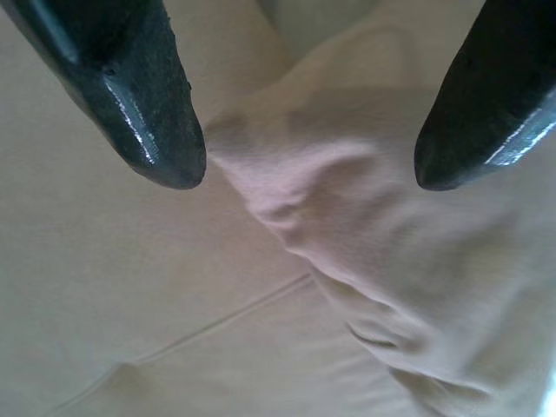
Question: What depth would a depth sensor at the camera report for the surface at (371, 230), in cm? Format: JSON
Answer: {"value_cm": 12.9}

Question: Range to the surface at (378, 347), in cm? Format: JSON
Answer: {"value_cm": 18.8}

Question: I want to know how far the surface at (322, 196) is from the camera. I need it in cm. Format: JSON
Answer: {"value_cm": 13.1}

